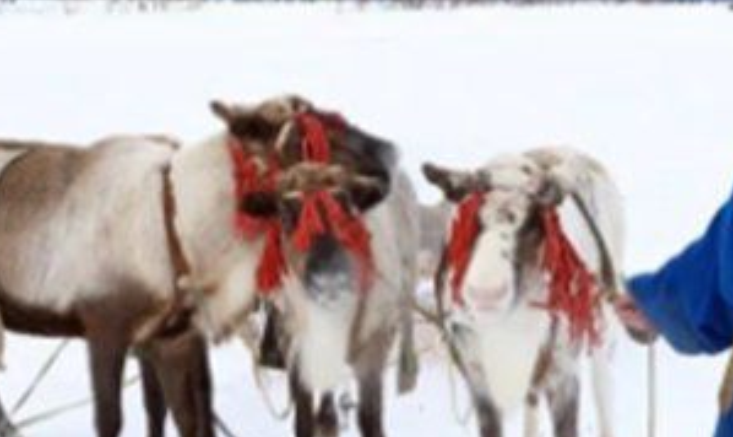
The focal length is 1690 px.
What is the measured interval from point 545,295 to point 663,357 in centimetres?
374

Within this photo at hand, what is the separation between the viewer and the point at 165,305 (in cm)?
590

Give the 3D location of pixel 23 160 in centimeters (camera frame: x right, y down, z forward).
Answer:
(-127, -21, 636)

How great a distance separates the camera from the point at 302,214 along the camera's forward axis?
5.57 m

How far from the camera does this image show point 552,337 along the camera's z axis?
529 cm

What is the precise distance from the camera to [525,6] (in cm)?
5141

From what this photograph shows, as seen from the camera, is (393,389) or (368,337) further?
(393,389)

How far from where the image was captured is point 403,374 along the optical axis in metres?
6.57

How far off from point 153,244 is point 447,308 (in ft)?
3.61

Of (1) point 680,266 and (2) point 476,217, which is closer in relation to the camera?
(1) point 680,266

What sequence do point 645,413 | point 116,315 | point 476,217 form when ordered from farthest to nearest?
point 645,413 → point 116,315 → point 476,217

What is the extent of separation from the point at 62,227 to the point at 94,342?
1.44 ft

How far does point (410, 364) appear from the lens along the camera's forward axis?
6.55 metres

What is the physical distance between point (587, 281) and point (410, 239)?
125 cm

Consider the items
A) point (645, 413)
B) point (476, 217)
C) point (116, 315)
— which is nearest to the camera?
point (476, 217)

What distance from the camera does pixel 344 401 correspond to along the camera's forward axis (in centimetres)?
739

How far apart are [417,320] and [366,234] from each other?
2.08 metres

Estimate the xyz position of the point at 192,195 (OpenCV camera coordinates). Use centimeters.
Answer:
(-59, -8, 583)

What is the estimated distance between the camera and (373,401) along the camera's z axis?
6.16 m

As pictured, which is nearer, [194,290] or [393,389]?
[194,290]

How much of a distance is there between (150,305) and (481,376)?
1.27 meters

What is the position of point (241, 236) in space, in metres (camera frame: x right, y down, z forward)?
(-0.43, 0.06, 5.80)

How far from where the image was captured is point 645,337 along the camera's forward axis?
4.58 meters
